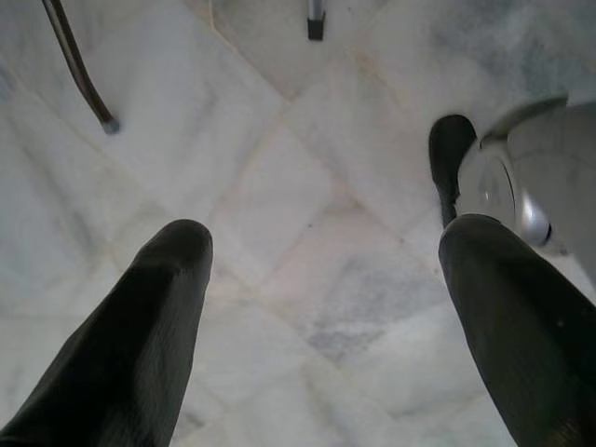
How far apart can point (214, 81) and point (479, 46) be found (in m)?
0.39

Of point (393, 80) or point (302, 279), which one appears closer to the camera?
point (393, 80)

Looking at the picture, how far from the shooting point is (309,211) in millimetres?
603

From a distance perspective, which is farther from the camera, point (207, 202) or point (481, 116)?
point (207, 202)

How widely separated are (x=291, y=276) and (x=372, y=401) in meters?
0.28

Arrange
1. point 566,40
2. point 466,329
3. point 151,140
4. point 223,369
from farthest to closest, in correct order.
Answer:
point 223,369
point 151,140
point 566,40
point 466,329

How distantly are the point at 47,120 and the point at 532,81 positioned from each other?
0.77 meters

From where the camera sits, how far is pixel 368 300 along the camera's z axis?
2.046 ft

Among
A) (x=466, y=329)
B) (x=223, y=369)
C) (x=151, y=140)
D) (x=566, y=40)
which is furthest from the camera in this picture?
(x=223, y=369)

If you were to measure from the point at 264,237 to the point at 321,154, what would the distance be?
16.6 centimetres

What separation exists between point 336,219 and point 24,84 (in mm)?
567

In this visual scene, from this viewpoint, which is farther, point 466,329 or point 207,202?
point 207,202

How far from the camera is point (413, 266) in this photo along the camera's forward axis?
600 mm

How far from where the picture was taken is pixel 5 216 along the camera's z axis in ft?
2.31

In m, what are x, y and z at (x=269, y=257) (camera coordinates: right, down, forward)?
(-0.050, 0.055, 0.631)

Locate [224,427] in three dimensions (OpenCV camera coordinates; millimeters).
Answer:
(-148, 401, 728)

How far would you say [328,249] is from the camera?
0.61 m

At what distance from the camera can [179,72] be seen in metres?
0.57

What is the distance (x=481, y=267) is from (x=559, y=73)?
57.9 centimetres

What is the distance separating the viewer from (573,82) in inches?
20.04

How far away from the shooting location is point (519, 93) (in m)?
0.52

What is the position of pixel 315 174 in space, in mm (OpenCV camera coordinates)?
(25, -80, 587)

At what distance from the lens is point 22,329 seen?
788 millimetres
